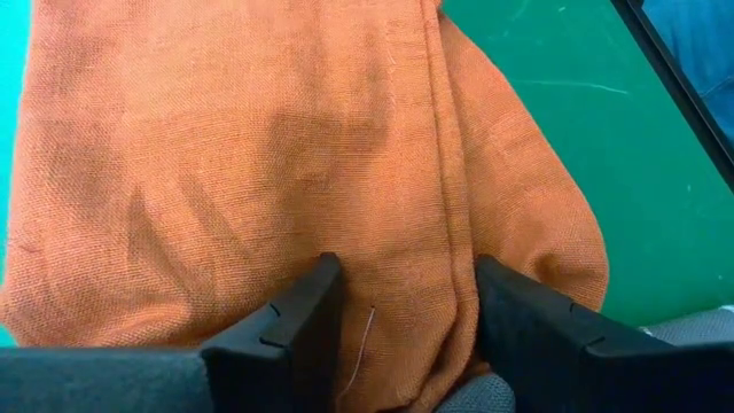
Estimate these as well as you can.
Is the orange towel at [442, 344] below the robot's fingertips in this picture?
yes
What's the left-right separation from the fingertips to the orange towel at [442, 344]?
right: 10 mm
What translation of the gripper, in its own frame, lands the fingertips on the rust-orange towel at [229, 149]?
left: 49 mm / up: 36 mm / forward: 7 mm
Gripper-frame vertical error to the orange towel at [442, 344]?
down: 14 mm
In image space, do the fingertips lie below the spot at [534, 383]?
no
